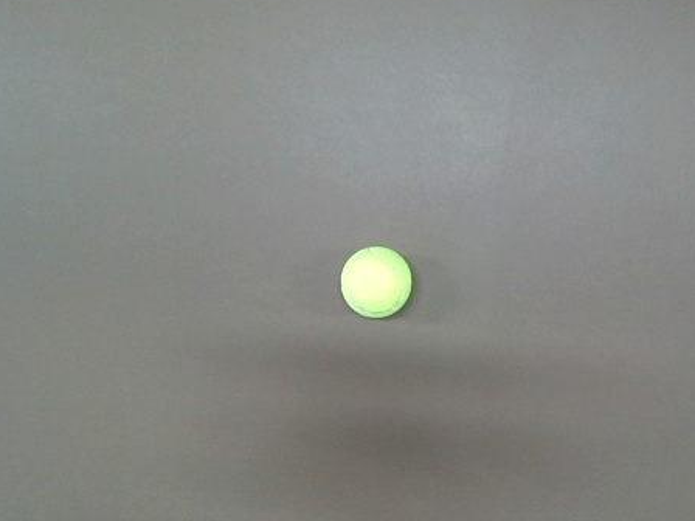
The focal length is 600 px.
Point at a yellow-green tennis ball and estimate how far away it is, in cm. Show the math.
Pixel: (376, 279)
Edge pixels: (376, 247), (376, 317)
Span in pixels = 317 − 247 = 70 px
Physical span ≈ 6.5 cm
Depth = focal length × physical span / span in pixels = 600 × 6.5 / 70 = 55.7 cm
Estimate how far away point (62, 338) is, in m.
0.609
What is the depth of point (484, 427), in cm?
61.4
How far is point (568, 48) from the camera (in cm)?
55.6
